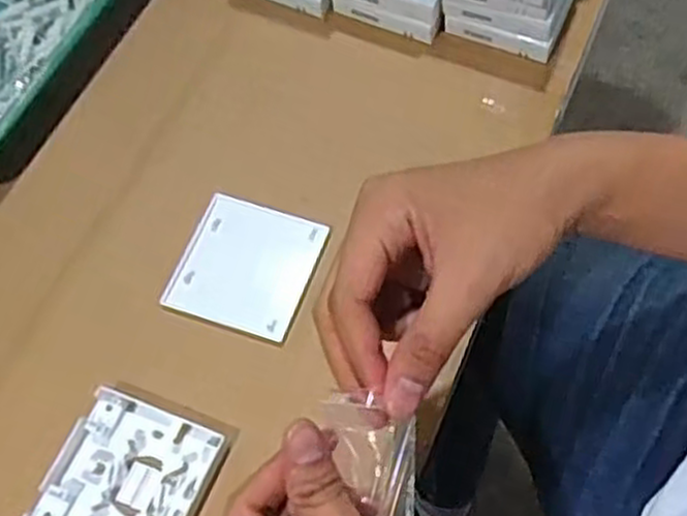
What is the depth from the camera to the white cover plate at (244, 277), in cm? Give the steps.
Edge pixels: (185, 249), (307, 288)
Physical size across the line of sight ≈ 8.7 cm
Size in pixels = √((307 - 185)² + (288 - 249)²) = 128 px
Focal length ≈ 790 px
Depth = focal length · physical size / size in pixels = 790 · 8.7 / 128 = 53.7 cm
